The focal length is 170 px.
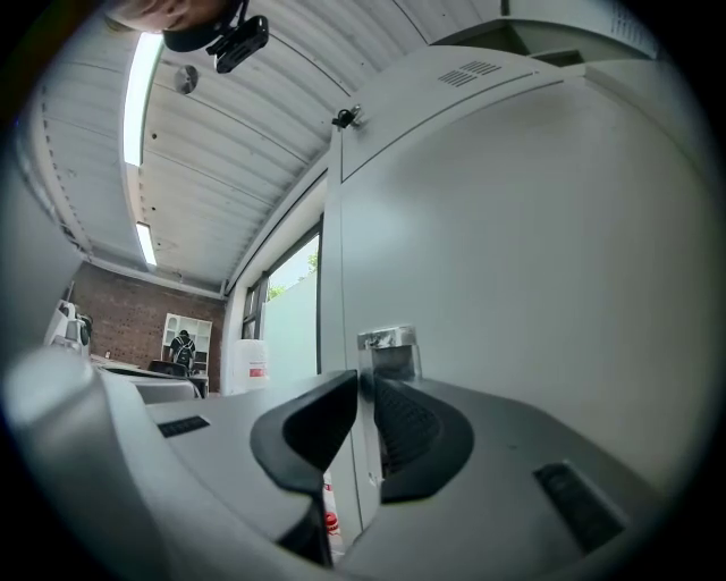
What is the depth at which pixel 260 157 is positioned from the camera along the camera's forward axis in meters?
1.265

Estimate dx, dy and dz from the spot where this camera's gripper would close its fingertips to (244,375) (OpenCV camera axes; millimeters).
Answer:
(-836, 565, 888)

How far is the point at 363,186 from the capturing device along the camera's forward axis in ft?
0.491

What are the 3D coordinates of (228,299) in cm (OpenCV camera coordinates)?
(-303.4, 25.4, 327.2)

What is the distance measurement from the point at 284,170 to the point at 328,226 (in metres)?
1.879

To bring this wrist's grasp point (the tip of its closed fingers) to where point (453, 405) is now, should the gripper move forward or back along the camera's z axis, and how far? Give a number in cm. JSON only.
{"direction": "back", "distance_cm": 4.8}

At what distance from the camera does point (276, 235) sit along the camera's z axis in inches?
76.34

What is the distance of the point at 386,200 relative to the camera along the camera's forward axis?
124mm

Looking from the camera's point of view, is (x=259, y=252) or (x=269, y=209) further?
(x=259, y=252)

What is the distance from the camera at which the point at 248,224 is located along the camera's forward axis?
6.699 ft

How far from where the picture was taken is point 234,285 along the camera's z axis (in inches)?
123.28

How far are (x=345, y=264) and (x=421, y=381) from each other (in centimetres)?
10.2

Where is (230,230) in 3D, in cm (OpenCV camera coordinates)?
(-193.6, -82.8, 207.0)

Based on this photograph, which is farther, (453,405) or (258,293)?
(258,293)

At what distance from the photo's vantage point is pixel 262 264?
251.2cm

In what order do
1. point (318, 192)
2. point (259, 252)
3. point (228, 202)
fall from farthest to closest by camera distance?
point (259, 252) > point (228, 202) > point (318, 192)

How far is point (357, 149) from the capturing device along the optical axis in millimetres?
176

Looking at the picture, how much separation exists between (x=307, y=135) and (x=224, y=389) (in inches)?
169.85

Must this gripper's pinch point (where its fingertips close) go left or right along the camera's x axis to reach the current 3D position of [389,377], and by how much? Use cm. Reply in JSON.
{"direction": "right", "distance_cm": 2.2}

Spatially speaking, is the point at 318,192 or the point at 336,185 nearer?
the point at 336,185

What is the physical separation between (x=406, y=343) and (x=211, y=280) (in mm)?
4771

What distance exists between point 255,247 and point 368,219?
2.705 metres

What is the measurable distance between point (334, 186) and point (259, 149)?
179.5 cm

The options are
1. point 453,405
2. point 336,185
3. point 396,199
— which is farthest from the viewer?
point 336,185

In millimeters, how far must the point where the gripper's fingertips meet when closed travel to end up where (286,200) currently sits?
1963

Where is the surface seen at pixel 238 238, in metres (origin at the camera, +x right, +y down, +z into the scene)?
(-1.929, -0.755, 2.259)

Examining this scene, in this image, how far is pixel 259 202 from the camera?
1.761 m
